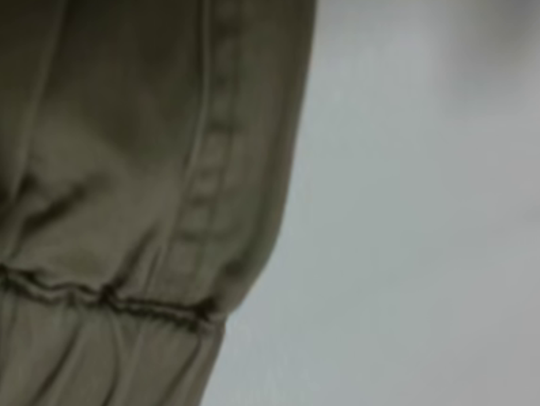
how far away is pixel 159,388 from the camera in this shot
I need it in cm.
18.0 cm
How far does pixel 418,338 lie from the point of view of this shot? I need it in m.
0.195 m
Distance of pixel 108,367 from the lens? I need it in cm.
17.8 cm
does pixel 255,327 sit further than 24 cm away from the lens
no
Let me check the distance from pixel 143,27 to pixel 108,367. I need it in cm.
7.5 cm
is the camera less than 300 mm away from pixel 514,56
yes
